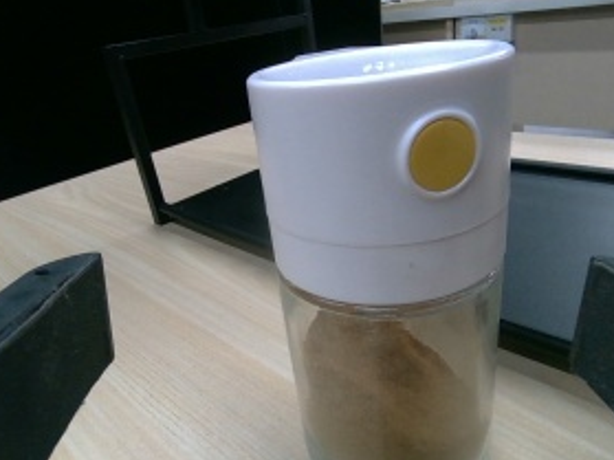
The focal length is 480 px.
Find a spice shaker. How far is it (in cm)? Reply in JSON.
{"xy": [384, 122], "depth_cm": 9.6}
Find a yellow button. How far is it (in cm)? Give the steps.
Pixel: (441, 155)
Edges: (443, 119), (443, 190)
Span in pixels = 190 - 119 = 71 px
True span ≈ 1.5 cm
Depth = focal length * true span / span in pixels = 480 * 1.5 / 71 = 10.1 cm
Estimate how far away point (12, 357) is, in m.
0.064
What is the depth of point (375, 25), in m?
1.676
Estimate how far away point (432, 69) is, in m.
0.094
